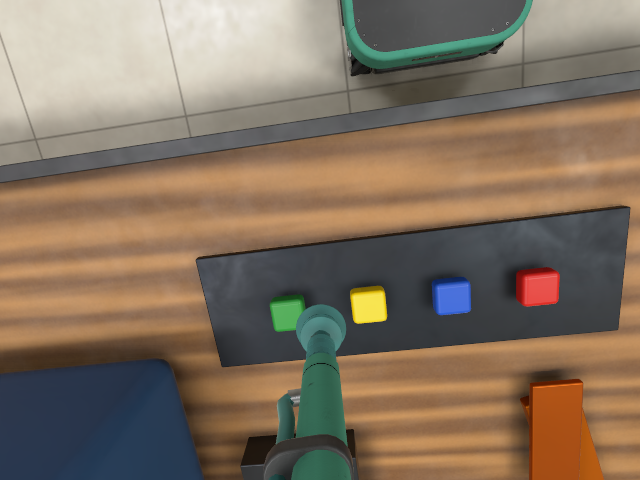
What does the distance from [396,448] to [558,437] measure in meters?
0.22

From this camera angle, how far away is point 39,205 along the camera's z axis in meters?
0.43

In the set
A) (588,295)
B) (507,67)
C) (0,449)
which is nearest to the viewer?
(0,449)

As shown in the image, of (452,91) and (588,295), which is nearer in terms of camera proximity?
(588,295)

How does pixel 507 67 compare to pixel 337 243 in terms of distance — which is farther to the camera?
pixel 507 67

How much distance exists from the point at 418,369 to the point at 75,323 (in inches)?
19.00

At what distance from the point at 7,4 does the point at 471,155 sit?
65.11 inches

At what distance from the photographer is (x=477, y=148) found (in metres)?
0.39

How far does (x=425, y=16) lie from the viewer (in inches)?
36.02

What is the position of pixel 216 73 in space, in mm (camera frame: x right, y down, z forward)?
(-368, -593, 1217)

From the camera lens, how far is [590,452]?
1.563 feet

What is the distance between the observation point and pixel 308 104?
4.041ft

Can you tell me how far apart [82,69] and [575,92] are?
1497 mm

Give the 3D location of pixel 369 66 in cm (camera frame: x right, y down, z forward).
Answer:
(15.1, -52.9, 104.2)

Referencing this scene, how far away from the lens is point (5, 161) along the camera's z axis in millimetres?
1336

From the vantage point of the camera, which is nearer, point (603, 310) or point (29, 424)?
point (29, 424)

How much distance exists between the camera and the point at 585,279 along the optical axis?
0.42 metres

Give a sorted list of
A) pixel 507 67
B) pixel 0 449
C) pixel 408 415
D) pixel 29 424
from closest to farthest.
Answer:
pixel 0 449 → pixel 29 424 → pixel 408 415 → pixel 507 67

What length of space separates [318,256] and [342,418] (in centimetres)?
30.2

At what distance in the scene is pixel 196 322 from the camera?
469 mm

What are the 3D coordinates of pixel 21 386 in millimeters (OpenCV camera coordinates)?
(-387, 190, 443)

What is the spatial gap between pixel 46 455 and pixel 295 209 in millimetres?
347

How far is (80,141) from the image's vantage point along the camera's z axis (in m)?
1.30
